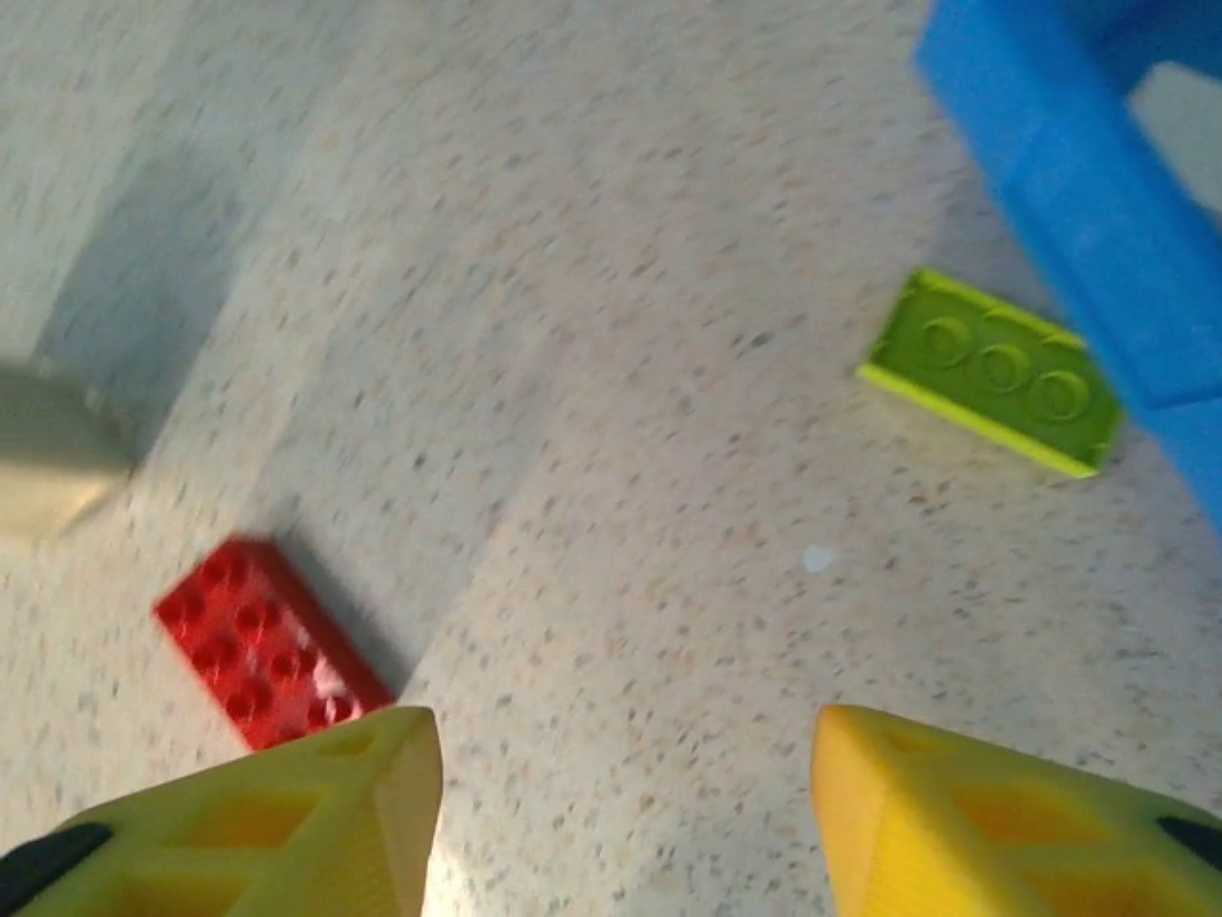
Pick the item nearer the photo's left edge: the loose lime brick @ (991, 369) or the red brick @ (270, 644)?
the red brick

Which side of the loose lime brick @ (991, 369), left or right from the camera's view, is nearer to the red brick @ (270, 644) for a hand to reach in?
left

